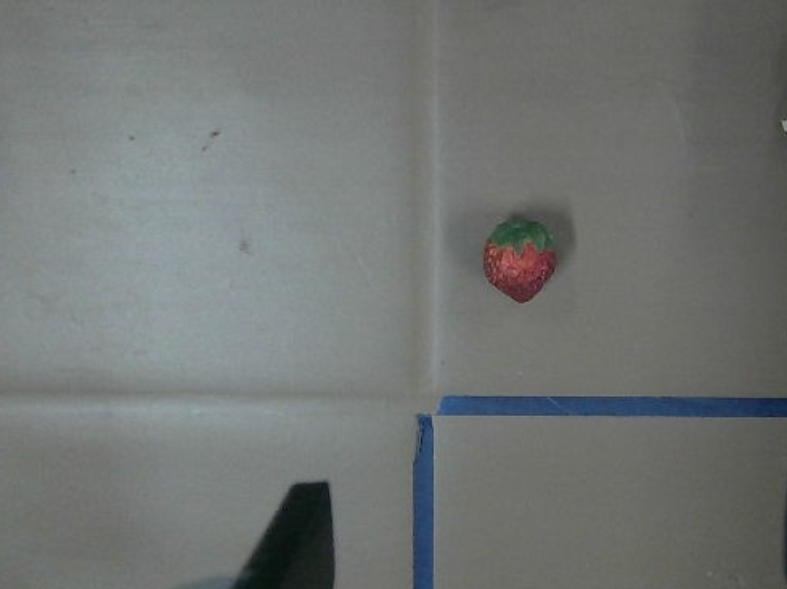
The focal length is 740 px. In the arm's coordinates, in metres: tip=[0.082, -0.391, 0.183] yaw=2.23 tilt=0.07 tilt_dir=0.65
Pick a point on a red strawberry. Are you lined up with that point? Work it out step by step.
Red strawberry: at (519, 259)
Spot straight below the gripper: (528, 300)
Offset right in the image ≈ -0.004 m
Offset up in the image ≈ 0.019 m
Image right, in the arm's axes = (cos(yaw), sin(yaw)) = (cos(2.23), sin(2.23)) = (-0.612, 0.790)
Image up, in the arm's axes = (-sin(yaw), cos(yaw)) = (-0.790, -0.612)
Move = offset right * image right + offset up * image up = -0.004 * (-0.612, 0.790) + 0.019 * (-0.790, -0.612) = (-0.013, -0.015) m
Target = tip + move = (0.082, -0.391) + (-0.013, -0.015) = (0.069, -0.406) m
Length of the move = sqrt((-0.013)^2 + (-0.015)^2) = 0.01985 m
Lined up (within 0.02 m)? 0.01985 < 0.02, so yes
